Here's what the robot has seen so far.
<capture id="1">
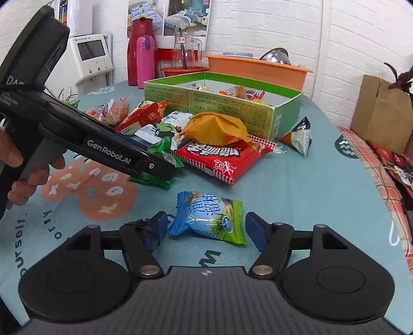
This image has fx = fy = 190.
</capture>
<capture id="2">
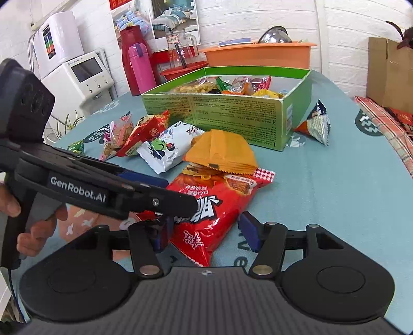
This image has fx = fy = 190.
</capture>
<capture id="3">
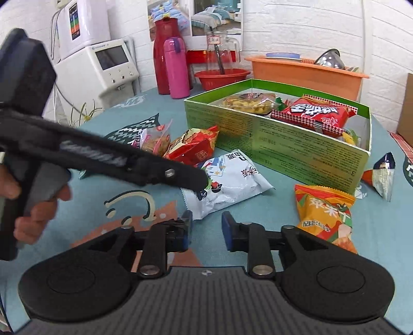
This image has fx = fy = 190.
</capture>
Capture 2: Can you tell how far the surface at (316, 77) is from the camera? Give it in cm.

approx. 47.7cm

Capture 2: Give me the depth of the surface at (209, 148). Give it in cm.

approx. 16.5cm

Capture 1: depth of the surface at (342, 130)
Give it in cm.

approx. 58.8cm

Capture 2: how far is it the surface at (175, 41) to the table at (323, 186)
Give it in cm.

approx. 63.1cm

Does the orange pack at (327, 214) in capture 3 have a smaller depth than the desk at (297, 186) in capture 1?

yes

